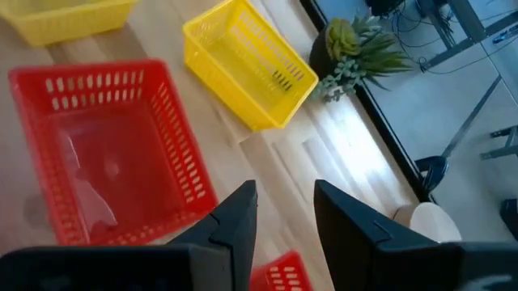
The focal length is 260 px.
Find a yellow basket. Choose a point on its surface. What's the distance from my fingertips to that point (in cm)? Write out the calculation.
Where the fingertips would meet: pixel (287, 190), depth ≈ 10.9 cm
Yellow basket: pixel (241, 59), depth ≈ 37.8 cm
Ahead = object depth − fingertip depth = 37.8 − 10.9 = 26.9 cm
Right of the fingertips ≈ -4.0 cm
Down from the fingertips ≈ -14.4 cm
Straight-line distance = √(ahead² + right² + down²) = √(26.9² + (-4.0)² + (-14.4)²) = 30.8 cm
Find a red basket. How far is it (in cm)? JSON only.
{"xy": [125, 181], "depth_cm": 25.1}
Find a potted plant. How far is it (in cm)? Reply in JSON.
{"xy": [351, 56], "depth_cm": 39.7}
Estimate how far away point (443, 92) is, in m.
2.977
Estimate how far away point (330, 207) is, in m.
0.085
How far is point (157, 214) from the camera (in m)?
0.257
